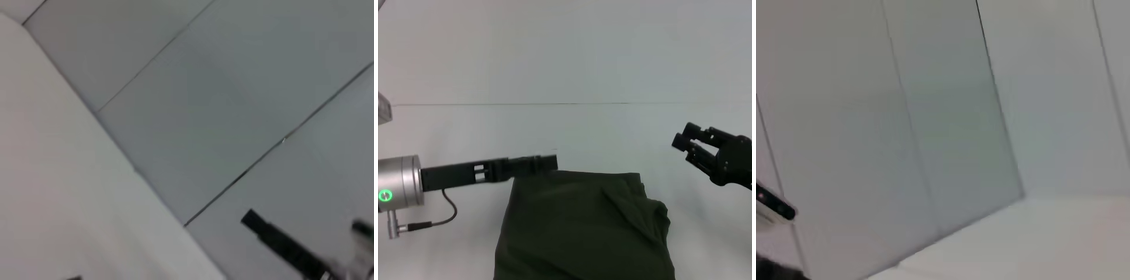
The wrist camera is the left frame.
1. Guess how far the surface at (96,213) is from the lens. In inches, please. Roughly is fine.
22 in.
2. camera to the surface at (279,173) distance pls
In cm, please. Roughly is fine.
76 cm.
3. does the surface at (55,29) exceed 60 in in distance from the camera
No.
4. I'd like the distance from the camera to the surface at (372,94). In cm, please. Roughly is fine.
73 cm.
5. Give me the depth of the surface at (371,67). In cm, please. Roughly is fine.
74 cm.
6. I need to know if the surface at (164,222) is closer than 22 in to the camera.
No.
